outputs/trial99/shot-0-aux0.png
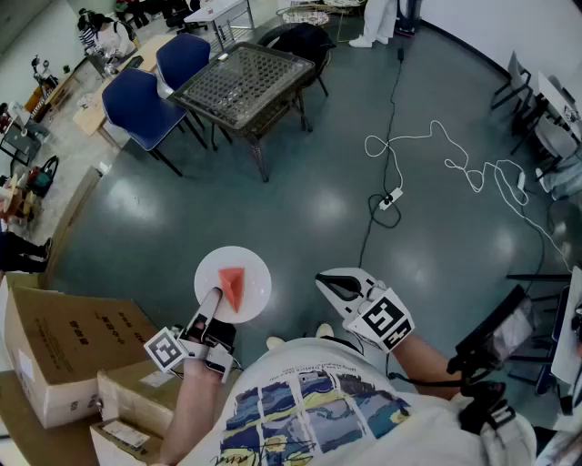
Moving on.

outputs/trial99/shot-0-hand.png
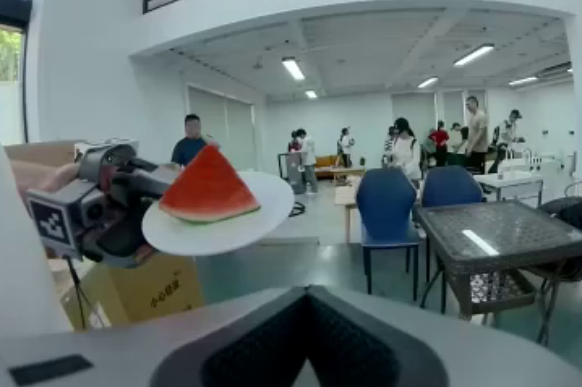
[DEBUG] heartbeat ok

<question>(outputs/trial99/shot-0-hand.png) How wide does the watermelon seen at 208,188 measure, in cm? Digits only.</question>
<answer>6.4</answer>
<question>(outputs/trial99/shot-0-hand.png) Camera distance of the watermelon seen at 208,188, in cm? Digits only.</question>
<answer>21.8</answer>
